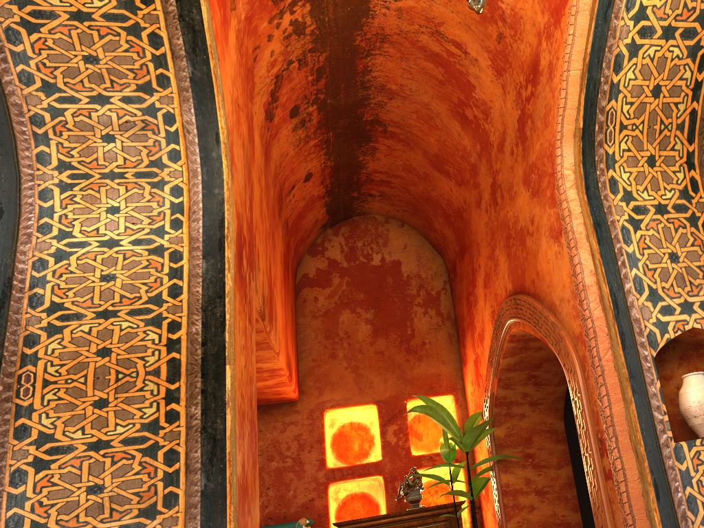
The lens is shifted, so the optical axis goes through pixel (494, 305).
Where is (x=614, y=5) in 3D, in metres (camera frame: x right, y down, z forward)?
(0.69, -1.78, 3.48)

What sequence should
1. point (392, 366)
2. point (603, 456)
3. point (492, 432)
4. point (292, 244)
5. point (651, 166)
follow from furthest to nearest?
point (392, 366) > point (292, 244) > point (492, 432) > point (651, 166) > point (603, 456)

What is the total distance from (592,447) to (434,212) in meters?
4.57

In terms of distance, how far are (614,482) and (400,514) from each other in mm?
3602

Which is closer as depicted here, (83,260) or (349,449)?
(83,260)

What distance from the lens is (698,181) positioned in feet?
13.2

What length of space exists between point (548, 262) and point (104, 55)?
2920mm

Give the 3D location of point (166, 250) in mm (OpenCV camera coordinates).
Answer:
(-1728, -292, 3084)

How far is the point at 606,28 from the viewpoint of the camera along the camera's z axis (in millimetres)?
3540

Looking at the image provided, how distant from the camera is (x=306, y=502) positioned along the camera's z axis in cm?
682

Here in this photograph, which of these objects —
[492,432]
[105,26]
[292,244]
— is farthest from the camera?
[292,244]

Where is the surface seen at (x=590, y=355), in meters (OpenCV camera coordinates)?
(0.62, 0.31, 3.67)

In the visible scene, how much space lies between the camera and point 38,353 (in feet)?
9.16

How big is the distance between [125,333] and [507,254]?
319 cm

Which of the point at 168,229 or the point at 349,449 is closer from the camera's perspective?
the point at 168,229

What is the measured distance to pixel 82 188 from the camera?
308 cm

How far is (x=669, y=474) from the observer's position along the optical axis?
10.7 ft

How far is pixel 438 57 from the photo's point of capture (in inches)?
209

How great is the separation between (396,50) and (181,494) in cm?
419

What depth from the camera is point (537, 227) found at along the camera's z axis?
451 centimetres

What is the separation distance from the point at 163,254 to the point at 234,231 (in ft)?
1.20

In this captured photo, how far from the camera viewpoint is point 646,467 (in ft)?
10.7
